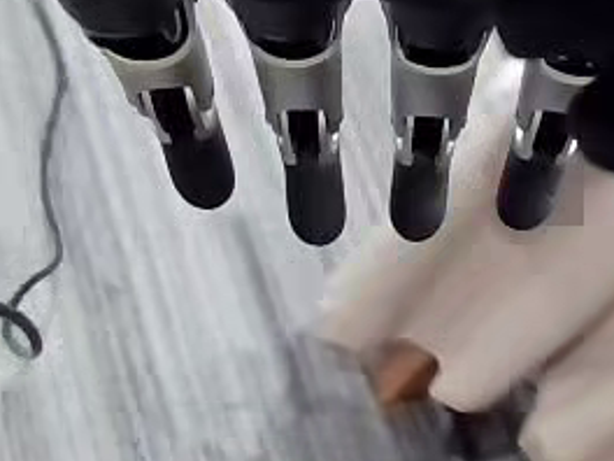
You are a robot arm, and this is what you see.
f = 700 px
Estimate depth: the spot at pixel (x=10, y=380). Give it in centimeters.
62.2
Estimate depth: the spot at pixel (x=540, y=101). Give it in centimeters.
14.7
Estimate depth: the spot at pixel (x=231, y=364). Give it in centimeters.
65.7
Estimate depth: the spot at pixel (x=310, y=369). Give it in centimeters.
66.5
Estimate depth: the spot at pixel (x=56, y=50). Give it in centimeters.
79.5
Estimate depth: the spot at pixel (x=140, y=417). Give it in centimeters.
62.1
